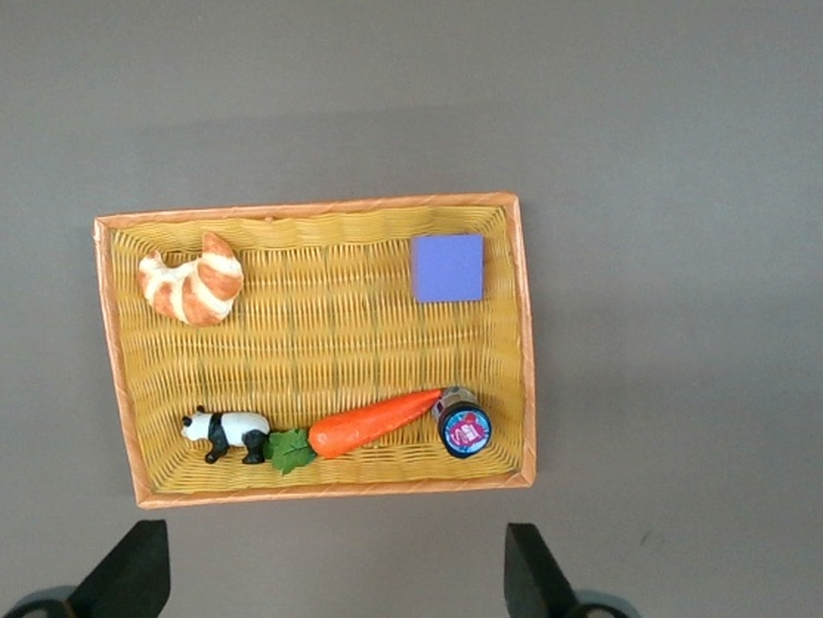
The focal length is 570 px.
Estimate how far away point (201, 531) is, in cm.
63.1
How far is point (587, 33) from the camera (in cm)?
56.8
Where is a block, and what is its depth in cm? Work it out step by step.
Location: (445, 260)
Edge pixels: (411, 269), (482, 267)
Size in the image = √((482 − 411)² + (269 − 267)²) = 71 px
Real size ≈ 6.5 cm
Depth = focal length × real size ÷ size in the image = 570 × 6.5 ÷ 71 = 52.2 cm
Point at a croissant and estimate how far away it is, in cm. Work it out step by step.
Location: (195, 293)
Edge pixels: (148, 300), (241, 268)
Size in the image = √((241 − 148)² + (300 − 268)²) = 98 px
Real size ≈ 9.7 cm
Depth = focal length × real size ÷ size in the image = 570 × 9.7 ÷ 98 = 56.4 cm
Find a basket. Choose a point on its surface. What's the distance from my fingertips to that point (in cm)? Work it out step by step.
Where the fingertips would meet: pixel (336, 557), depth ≈ 16.4 cm
Basket: pixel (327, 333), depth ≈ 60.0 cm
Ahead = object depth − fingertip depth = 60.0 − 16.4 = 43.6 cm
Right of the fingertips ≈ -3.7 cm
Down from the fingertips ≈ -7.0 cm
Distance = √(ahead² + right² + down²) = √(43.6² + (-3.7)² + (-7.0)²) = 44.3 cm
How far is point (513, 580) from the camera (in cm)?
14.0
